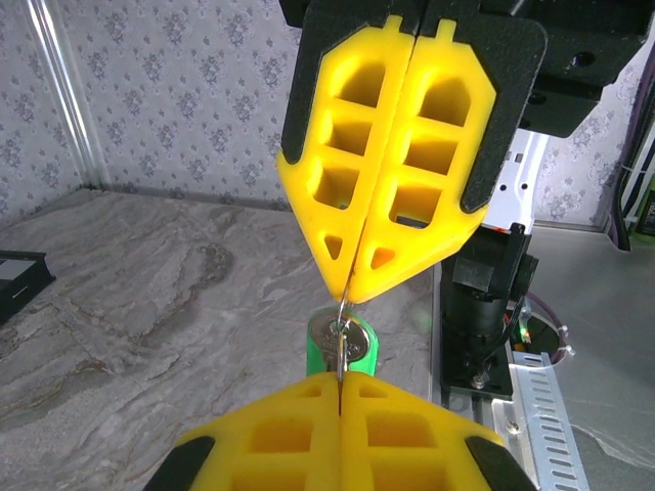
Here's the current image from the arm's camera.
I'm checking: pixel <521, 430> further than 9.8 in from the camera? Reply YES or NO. YES
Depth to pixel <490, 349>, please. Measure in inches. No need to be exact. roughly 17 in
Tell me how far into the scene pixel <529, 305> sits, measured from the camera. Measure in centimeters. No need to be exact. roughly 51 cm
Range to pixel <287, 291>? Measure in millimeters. roughly 538 mm
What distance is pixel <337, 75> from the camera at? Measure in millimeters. roughly 94 mm
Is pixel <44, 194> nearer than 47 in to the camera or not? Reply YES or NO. YES
